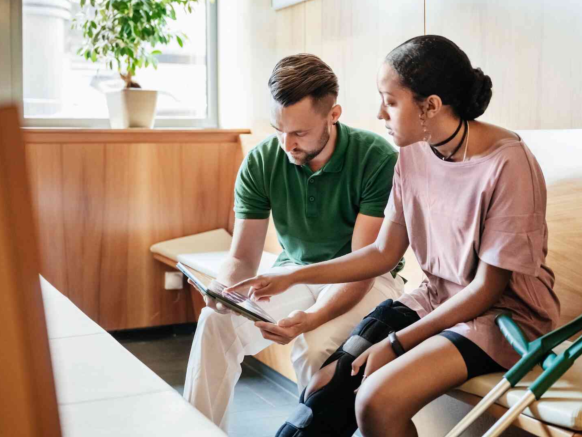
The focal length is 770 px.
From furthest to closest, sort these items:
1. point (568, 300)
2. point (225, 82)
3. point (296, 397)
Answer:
point (225, 82)
point (296, 397)
point (568, 300)

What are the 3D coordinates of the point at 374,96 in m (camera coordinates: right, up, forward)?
(0.33, 0.48, 2.99)

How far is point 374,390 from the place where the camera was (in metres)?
1.62

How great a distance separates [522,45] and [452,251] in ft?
2.68

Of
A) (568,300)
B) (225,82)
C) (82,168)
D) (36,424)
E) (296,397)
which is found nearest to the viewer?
(36,424)

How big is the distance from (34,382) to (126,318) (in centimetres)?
360

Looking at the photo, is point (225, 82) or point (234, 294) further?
point (225, 82)

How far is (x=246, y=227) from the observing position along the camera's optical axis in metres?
2.42

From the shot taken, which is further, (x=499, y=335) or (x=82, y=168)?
(x=82, y=168)

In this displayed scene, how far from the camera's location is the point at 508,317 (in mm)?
1488

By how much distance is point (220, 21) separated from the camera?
183 inches

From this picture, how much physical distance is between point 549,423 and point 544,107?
108 cm

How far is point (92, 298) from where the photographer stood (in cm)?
394

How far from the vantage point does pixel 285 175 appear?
2358 mm

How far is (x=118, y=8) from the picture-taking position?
388cm

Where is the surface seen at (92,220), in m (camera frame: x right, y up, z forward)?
(-1.00, -0.01, 3.94)

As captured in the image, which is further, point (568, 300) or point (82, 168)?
point (82, 168)

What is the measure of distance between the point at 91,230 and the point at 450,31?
2189 mm

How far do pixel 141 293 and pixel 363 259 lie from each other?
2.26m

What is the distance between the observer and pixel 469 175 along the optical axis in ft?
5.72

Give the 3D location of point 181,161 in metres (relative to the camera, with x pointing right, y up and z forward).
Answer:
(-0.58, 0.30, 4.10)

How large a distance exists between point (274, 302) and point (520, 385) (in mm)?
882

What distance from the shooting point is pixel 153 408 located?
3.86ft
